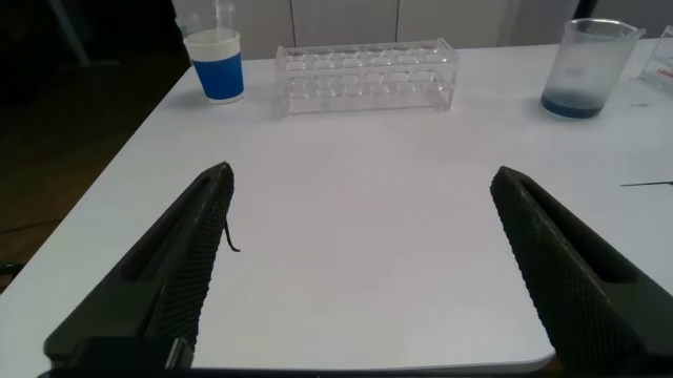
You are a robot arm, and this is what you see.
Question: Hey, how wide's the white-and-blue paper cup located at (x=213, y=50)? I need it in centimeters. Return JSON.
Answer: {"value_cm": 6.3}

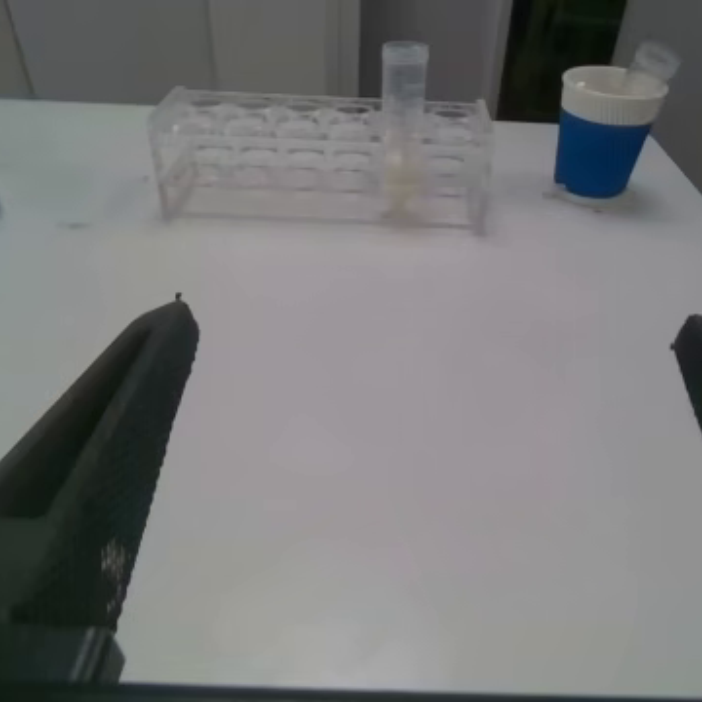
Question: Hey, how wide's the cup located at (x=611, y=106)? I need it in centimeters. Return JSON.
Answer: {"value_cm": 6.3}

